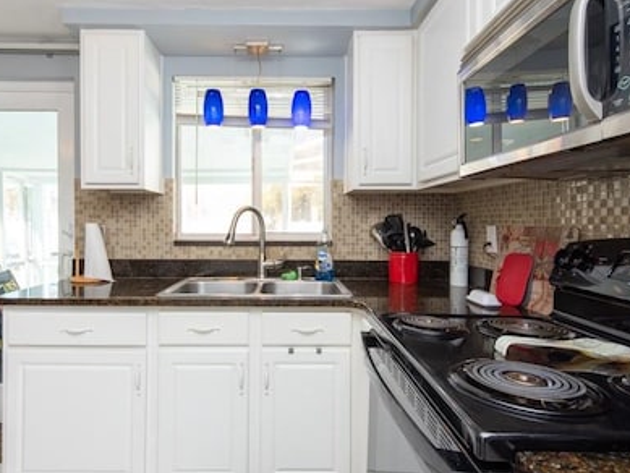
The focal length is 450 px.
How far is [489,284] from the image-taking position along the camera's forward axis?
7.01 ft

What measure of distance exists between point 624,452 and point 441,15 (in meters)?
1.69

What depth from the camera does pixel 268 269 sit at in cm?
248

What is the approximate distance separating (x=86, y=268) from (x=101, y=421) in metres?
0.81

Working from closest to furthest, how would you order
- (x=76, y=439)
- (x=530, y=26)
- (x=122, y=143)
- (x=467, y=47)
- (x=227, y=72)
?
(x=530, y=26) → (x=467, y=47) → (x=76, y=439) → (x=122, y=143) → (x=227, y=72)

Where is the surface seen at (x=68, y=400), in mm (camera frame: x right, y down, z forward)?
(-1018, 676, 1815)

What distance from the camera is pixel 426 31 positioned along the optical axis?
6.74 ft

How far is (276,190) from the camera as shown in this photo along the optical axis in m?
2.63

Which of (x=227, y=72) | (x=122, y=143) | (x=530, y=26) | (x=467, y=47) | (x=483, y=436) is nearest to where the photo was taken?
(x=483, y=436)

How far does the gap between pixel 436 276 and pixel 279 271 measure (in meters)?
0.88

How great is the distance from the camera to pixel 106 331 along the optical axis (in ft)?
5.98

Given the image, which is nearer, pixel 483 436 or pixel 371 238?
pixel 483 436

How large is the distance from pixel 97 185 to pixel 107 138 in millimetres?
235

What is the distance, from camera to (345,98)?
253 cm

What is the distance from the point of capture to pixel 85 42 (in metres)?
2.10

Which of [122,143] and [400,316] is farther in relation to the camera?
[122,143]

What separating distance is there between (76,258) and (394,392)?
194cm

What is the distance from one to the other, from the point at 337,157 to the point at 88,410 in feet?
5.79

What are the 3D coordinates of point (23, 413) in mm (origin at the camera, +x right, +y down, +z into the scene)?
(-1203, 728, 1802)

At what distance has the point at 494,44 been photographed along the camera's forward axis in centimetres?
126

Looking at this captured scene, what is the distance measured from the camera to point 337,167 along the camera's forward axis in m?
2.60

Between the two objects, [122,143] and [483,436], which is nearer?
[483,436]

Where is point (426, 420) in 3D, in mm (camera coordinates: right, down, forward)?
(228, 380, 960)
